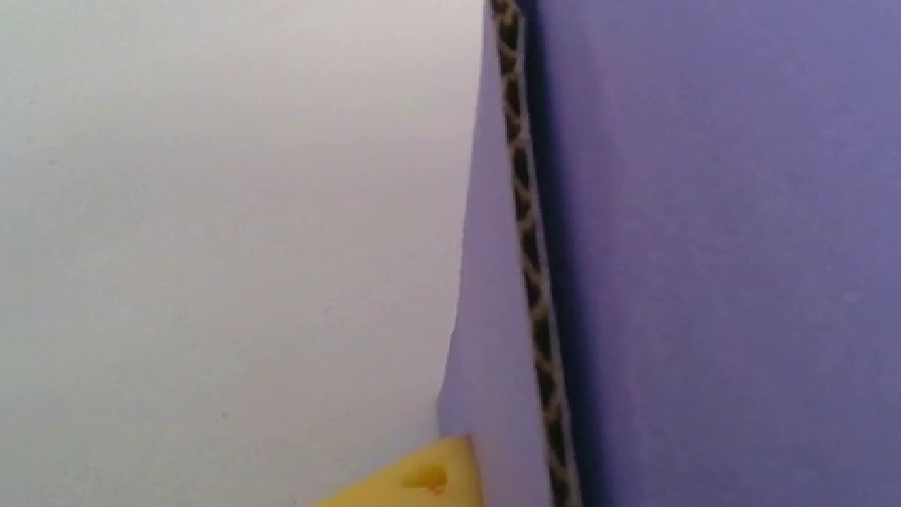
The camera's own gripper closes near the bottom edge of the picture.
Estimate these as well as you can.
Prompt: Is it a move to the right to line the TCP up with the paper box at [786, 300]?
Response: yes

